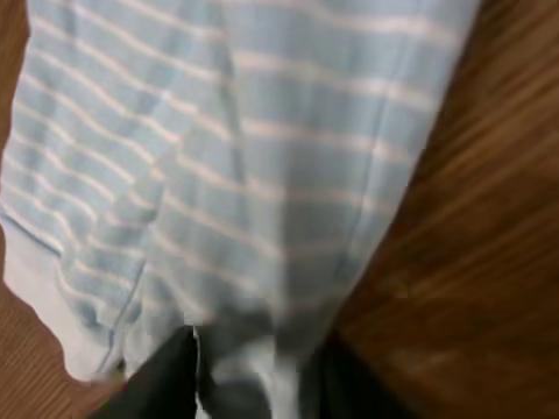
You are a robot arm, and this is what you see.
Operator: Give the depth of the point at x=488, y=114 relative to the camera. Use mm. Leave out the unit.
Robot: 78
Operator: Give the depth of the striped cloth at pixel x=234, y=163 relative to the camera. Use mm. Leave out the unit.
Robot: 91
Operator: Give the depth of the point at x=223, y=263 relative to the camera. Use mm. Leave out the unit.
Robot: 95
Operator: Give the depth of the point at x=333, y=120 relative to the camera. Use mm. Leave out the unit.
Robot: 83
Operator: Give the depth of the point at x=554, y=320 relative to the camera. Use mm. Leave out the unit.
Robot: 78
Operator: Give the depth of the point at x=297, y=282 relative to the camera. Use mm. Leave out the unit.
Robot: 88
